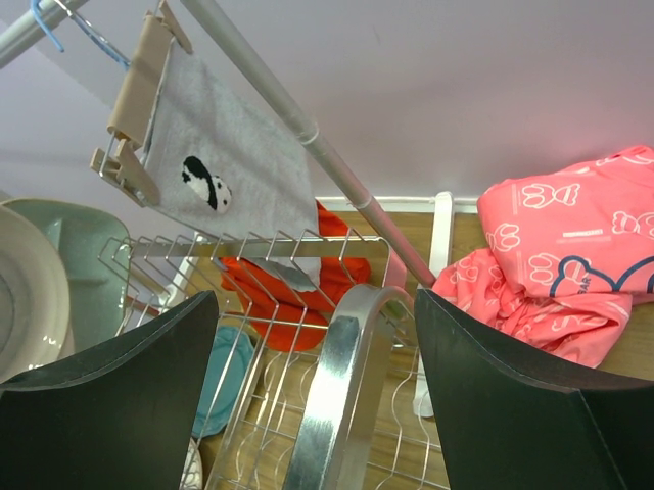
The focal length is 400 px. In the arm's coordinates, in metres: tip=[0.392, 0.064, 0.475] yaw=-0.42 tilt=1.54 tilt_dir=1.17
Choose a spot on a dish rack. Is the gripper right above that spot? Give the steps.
Dish rack: pixel (312, 446)
Going straight down, the gripper lands at: (364, 345)
Offset right in the image ~ -0.026 m
Offset up in the image ~ -0.039 m
Image right, in the arm's axes = (cos(yaw), sin(yaw)) = (cos(-0.42), sin(-0.42)) = (0.913, -0.408)
Image up, in the arm's axes = (-sin(yaw), cos(yaw)) = (0.408, 0.913)
Move = offset right * image right + offset up * image up = -0.026 * (0.913, -0.408) + (-0.039) * (0.408, 0.913) = (-0.040, -0.025) m
Goal = tip + move = (0.392, 0.064) + (-0.040, -0.025) = (0.352, 0.039) m
Length of the move = sqrt((-0.040)**2 + (-0.025)**2) = 0.047 m
Lined up (within 0.02 m)? 0.047 >= 0.02, so no
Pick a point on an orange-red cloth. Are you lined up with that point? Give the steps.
Orange-red cloth: pixel (334, 281)
Going straight down, the gripper lands at: (364, 345)
Offset right in the image ~ -0.157 m
Offset up in the image ~ 0.244 m
Image right, in the arm's axes = (cos(yaw), sin(yaw)) = (cos(-0.42), sin(-0.42)) = (0.913, -0.408)
Image up, in the arm's axes = (-sin(yaw), cos(yaw)) = (0.408, 0.913)
Move = offset right * image right + offset up * image up = -0.157 * (0.913, -0.408) + 0.244 * (0.408, 0.913) = (-0.044, 0.287) m
Goal = tip + move = (0.392, 0.064) + (-0.044, 0.287) = (0.348, 0.351) m
Length of the move = sqrt((-0.044)**2 + 0.287**2) = 0.290 m
Lined up (within 0.02 m)? 0.290 >= 0.02, so no
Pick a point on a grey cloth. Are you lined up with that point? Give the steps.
Grey cloth: pixel (202, 121)
Going straight down, the gripper lands at: (364, 345)
Offset right in the image ~ -0.179 m
Offset up in the image ~ 0.305 m
Image right, in the arm's axes = (cos(yaw), sin(yaw)) = (cos(-0.42), sin(-0.42)) = (0.913, -0.408)
Image up, in the arm's axes = (-sin(yaw), cos(yaw)) = (0.408, 0.913)
Move = offset right * image right + offset up * image up = -0.179 * (0.913, -0.408) + 0.305 * (0.408, 0.913) = (-0.039, 0.351) m
Goal = tip + move = (0.392, 0.064) + (-0.039, 0.351) = (0.353, 0.415) m
Length of the move = sqrt((-0.039)**2 + 0.351**2) = 0.353 m
Lined up (within 0.02 m)? 0.353 >= 0.02, so no
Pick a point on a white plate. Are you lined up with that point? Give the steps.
White plate: pixel (35, 296)
Going straight down, the gripper lands at: (364, 345)
Offset right in the image ~ -0.306 m
Offset up in the image ~ 0.107 m
Image right, in the arm's axes = (cos(yaw), sin(yaw)) = (cos(-0.42), sin(-0.42)) = (0.913, -0.408)
Image up, in the arm's axes = (-sin(yaw), cos(yaw)) = (0.408, 0.913)
Move = offset right * image right + offset up * image up = -0.306 * (0.913, -0.408) + 0.107 * (0.408, 0.913) = (-0.236, 0.223) m
Goal = tip + move = (0.392, 0.064) + (-0.236, 0.223) = (0.156, 0.287) m
Length of the move = sqrt((-0.236)**2 + 0.223**2) = 0.325 m
Lined up (within 0.02 m)? 0.325 >= 0.02, so no
